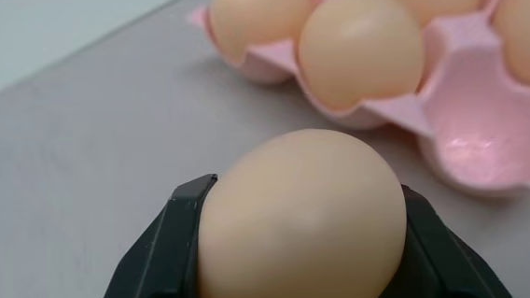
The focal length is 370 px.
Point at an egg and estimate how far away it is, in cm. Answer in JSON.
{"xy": [302, 230], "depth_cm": 6.3}
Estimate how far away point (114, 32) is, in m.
0.18
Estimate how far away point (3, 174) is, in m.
0.13
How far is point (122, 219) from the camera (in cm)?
11.2
